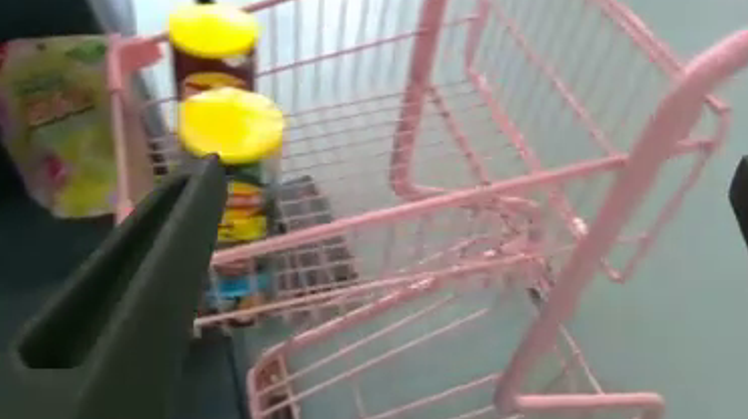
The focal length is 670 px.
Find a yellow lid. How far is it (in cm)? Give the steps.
Pixel: (232, 119)
Opposite edges: (181, 122), (283, 130)
Span in pixels = √((283 − 181)² + (130 − 122)²) = 102 px
Actual span ≈ 6.5 cm
Depth = focal length × actual span / span in pixels = 670 × 6.5 / 102 = 42.7 cm
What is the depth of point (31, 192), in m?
0.787
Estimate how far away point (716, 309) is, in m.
1.310
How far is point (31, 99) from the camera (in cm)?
71.4
